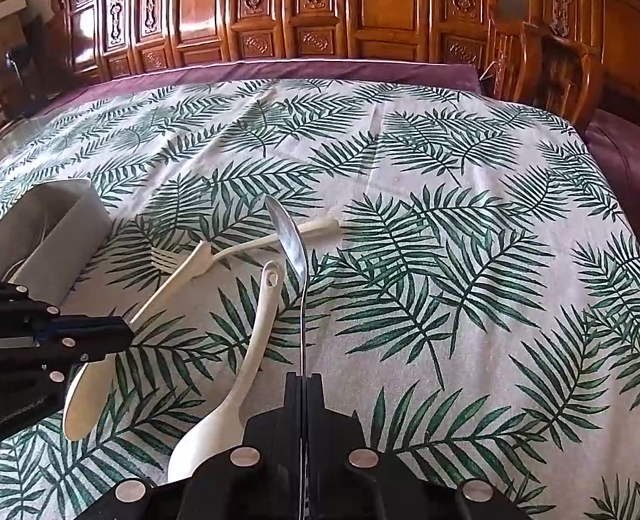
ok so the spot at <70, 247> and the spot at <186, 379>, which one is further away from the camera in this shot spot at <70, 247>
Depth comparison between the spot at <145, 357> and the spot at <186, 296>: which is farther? spot at <186, 296>
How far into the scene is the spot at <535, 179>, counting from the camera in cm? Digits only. 34.5
